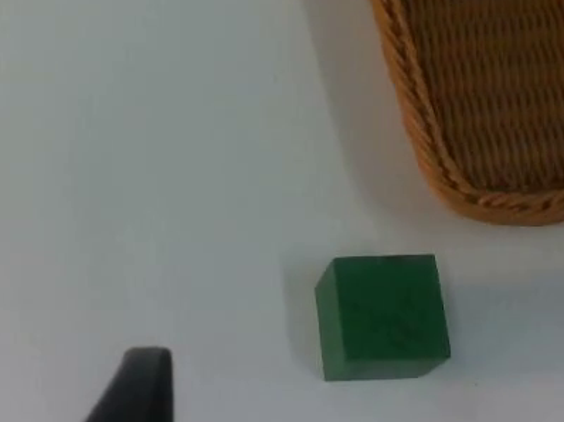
From this photo, how wide is the green cube at <383, 316>, in inches? Return JSON.
Answer: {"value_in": 2.5}
Give an estimate of the distance between the brown wicker basket at <418, 125> and the green cube at <383, 316>. (Unit: inches) Return JSON.
Answer: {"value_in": 3.7}
